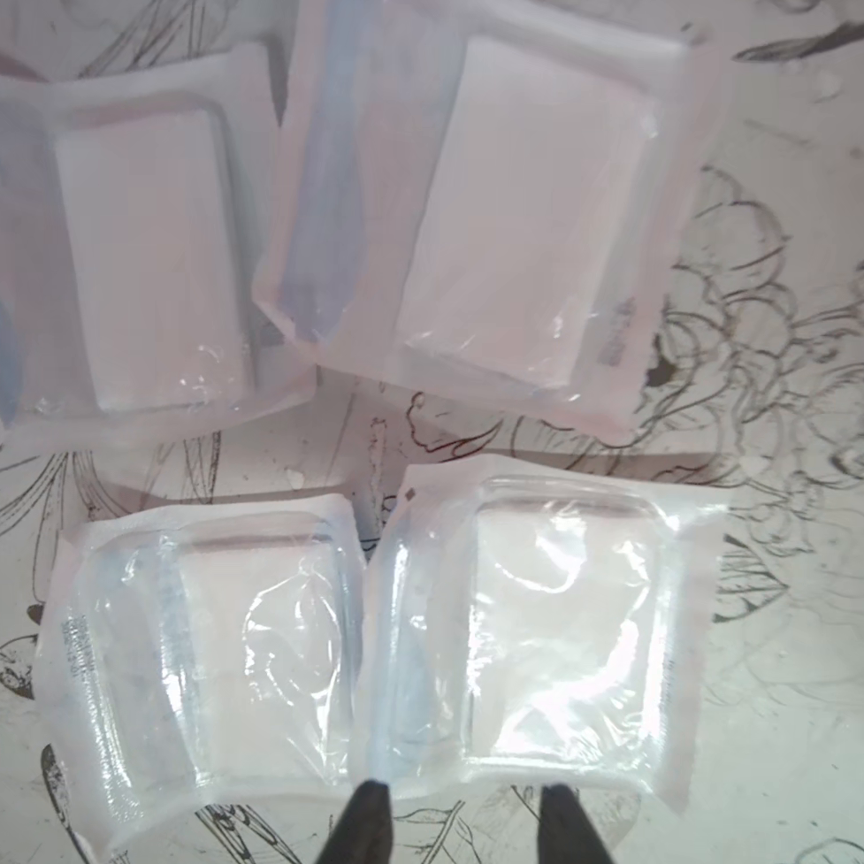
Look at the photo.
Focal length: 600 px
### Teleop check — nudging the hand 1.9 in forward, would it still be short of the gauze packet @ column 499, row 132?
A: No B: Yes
B: Yes

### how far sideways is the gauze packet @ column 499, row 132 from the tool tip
right 0.3 in

